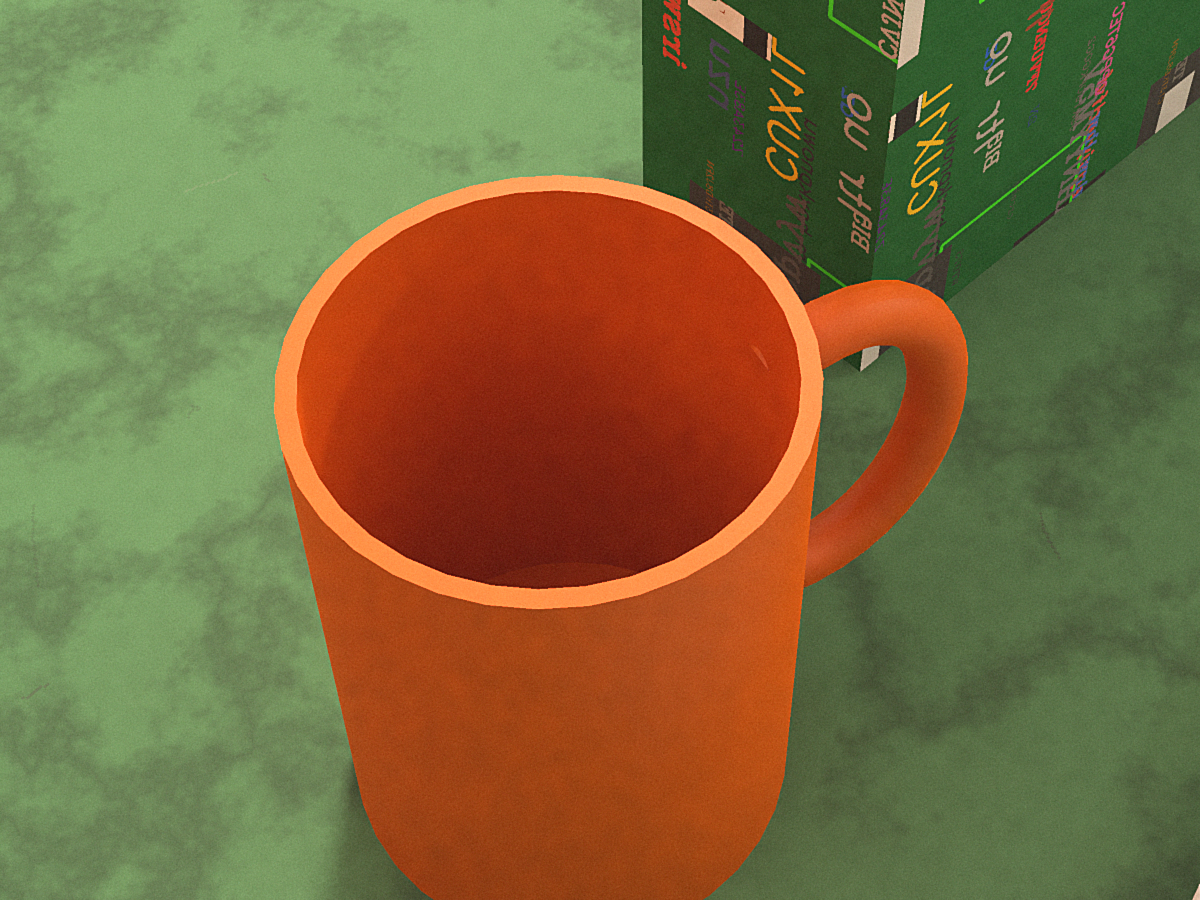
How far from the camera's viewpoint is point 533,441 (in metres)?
0.374

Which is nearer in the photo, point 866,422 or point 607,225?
point 607,225

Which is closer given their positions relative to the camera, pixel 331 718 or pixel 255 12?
pixel 331 718

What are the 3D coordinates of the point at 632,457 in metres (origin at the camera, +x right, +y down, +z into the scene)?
(0.006, 0.001, 0.375)

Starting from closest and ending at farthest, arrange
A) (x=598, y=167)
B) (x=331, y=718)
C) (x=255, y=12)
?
(x=331, y=718)
(x=598, y=167)
(x=255, y=12)

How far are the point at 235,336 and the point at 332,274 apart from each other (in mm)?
132

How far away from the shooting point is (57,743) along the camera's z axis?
389 millimetres

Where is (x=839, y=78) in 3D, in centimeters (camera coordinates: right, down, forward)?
(4.1, -6.4, 38.2)

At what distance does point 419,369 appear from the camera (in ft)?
1.136

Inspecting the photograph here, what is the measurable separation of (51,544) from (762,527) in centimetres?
17.6

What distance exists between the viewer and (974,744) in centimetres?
38.5

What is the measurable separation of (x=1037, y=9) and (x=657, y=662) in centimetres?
15.9

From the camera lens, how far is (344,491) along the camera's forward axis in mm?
342

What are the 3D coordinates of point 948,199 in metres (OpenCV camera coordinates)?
(0.065, -0.047, 0.414)

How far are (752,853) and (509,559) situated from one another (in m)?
0.070

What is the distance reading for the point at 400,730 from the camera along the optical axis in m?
0.324

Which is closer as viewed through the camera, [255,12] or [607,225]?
[607,225]

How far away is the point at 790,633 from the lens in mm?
331

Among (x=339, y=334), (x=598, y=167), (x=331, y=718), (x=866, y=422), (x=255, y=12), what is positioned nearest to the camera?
(x=339, y=334)

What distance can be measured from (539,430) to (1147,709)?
119 mm

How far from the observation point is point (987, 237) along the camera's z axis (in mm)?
439

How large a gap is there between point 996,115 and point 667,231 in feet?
0.353

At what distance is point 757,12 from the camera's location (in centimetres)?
38.9
